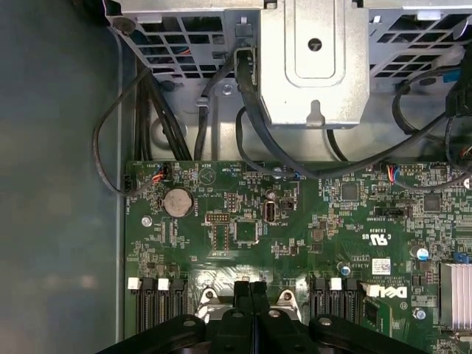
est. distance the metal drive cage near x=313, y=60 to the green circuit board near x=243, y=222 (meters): 0.120
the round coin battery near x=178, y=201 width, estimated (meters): 0.021
